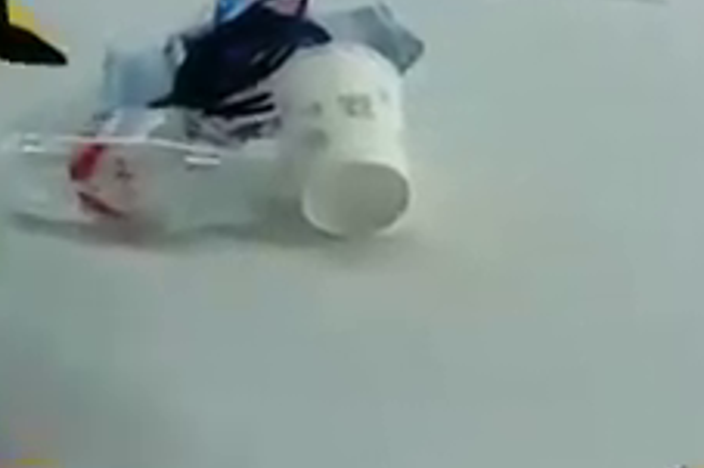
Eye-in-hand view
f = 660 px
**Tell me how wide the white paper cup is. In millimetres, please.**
60 millimeters

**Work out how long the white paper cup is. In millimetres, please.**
102 millimeters

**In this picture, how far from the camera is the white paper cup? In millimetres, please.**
322 millimeters

